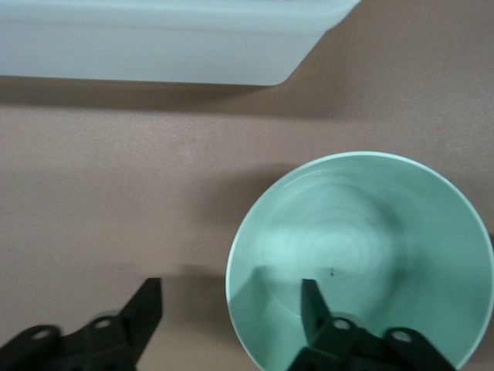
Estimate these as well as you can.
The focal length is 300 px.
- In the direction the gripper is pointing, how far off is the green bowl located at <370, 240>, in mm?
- 16 mm
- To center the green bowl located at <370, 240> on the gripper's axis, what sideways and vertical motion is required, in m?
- 0.082 m right, 0.030 m up
